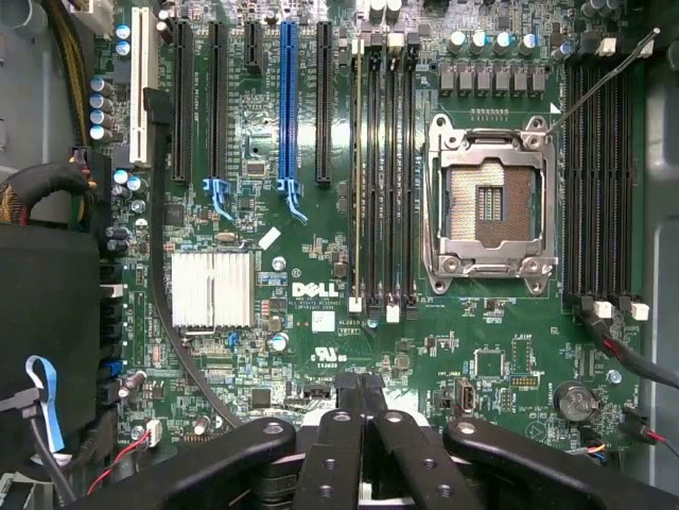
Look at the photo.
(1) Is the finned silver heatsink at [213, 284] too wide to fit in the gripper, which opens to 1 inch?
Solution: yes
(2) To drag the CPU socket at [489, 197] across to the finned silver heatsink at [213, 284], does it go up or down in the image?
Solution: down
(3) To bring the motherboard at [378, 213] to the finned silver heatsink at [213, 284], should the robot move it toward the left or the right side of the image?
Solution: left
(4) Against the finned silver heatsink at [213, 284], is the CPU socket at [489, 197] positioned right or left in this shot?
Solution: right
